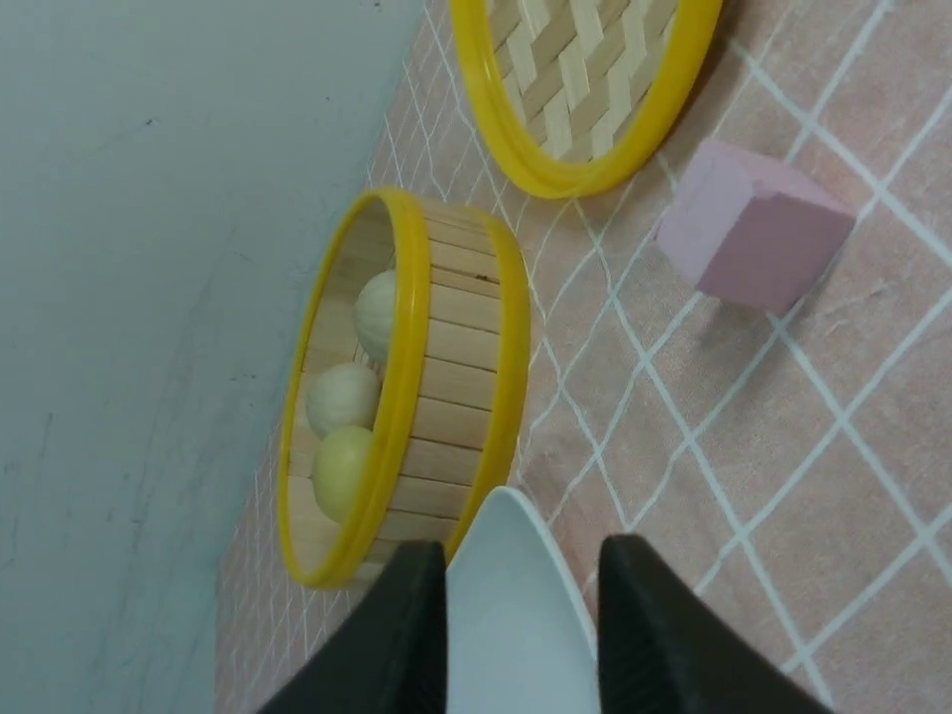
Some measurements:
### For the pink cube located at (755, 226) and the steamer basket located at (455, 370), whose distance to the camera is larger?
the steamer basket

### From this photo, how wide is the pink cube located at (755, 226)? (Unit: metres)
0.047 m

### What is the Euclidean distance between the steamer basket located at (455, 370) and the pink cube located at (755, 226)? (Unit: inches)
7.6 in

